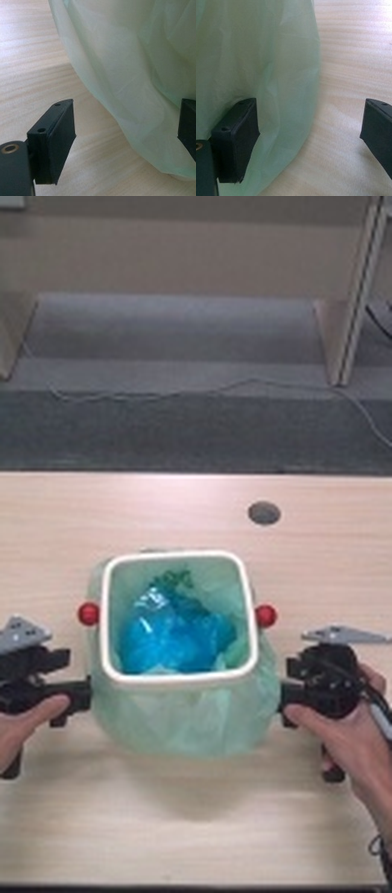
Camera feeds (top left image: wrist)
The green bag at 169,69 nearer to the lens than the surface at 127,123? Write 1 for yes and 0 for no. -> 1
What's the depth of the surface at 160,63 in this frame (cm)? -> About 11.5 centimeters
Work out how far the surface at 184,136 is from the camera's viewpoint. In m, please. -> About 0.091 meters
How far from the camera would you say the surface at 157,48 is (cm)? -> About 11.3 centimeters
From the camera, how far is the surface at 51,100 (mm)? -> About 168 millimeters
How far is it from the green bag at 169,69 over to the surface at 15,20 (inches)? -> About 7.8 inches
